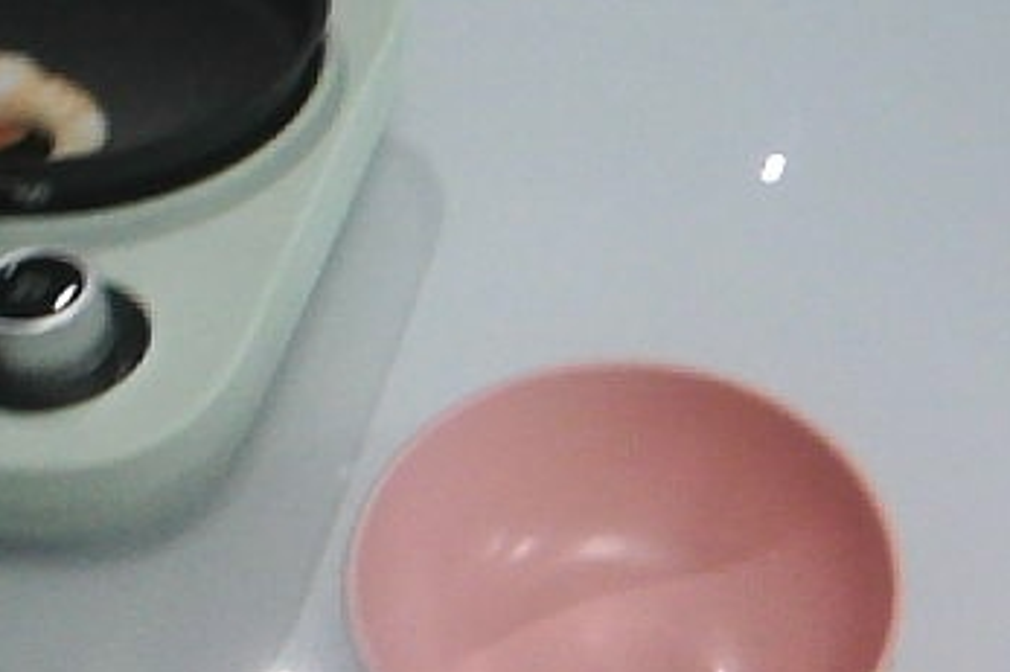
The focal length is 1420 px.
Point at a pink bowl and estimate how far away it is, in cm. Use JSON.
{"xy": [638, 536], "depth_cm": 38.5}
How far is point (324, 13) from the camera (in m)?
0.466
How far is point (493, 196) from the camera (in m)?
0.536
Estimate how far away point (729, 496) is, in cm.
38.8
